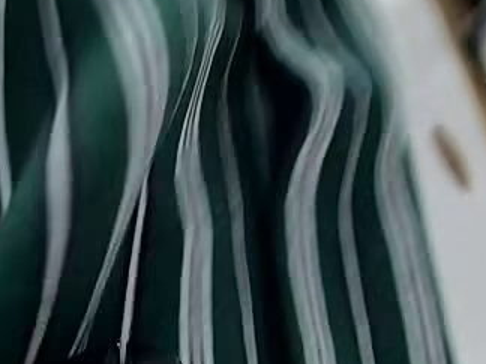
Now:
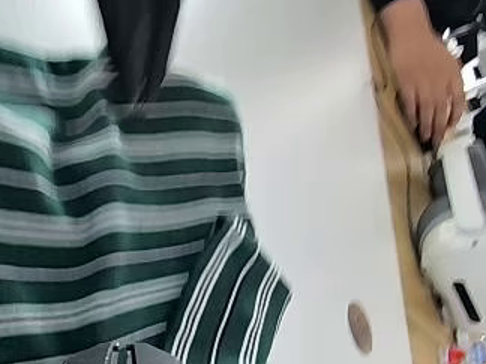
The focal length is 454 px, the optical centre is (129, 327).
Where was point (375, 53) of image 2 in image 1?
out of view
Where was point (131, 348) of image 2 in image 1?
on the gripper
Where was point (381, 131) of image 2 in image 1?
out of view
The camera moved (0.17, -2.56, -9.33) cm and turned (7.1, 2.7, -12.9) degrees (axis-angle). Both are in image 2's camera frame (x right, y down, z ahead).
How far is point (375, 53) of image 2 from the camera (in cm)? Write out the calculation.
Match in image 1: out of view, so can't triangulate
Depth by eye: about 64.4 cm
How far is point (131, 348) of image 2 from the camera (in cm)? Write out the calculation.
Match in image 1: it moves with the camera, so can't triangulate
Depth by eye: about 9.2 cm
